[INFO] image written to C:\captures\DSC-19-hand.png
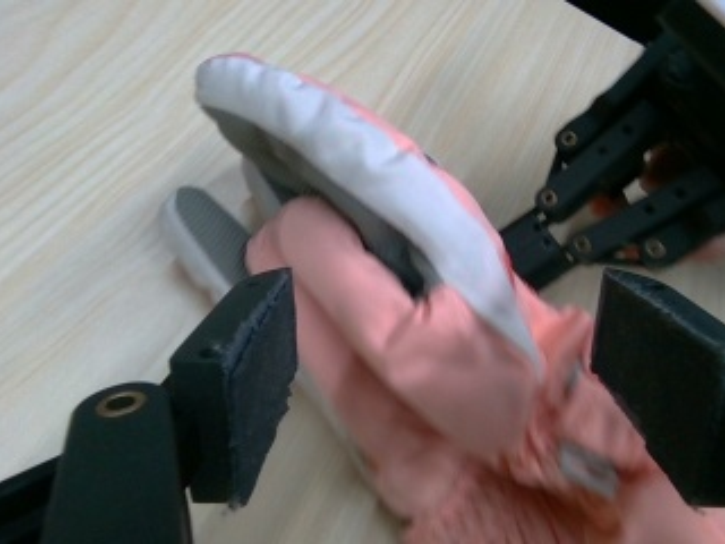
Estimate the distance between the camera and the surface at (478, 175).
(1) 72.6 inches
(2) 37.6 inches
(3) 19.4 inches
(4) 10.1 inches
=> 4
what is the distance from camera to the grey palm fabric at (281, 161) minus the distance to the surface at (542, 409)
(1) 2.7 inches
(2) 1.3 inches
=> 2
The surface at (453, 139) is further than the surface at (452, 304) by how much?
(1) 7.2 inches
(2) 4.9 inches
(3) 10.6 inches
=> 2
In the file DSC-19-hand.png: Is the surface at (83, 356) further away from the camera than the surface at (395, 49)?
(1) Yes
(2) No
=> 2
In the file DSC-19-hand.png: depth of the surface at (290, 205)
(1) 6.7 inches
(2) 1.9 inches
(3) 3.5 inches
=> 1
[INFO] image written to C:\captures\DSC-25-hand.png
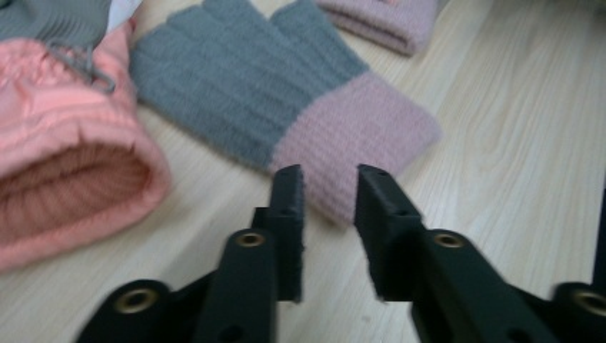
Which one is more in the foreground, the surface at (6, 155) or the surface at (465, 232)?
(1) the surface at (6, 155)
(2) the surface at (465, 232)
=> 1
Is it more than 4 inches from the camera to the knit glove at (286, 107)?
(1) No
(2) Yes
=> 2
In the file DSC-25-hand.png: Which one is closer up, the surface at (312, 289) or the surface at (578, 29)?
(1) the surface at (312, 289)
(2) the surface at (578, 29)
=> 1
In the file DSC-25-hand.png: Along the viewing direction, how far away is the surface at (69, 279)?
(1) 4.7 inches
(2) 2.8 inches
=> 1
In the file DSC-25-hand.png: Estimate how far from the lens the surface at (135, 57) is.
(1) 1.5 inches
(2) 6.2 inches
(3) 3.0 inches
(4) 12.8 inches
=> 2
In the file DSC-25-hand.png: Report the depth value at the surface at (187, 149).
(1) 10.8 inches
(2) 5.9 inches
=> 2
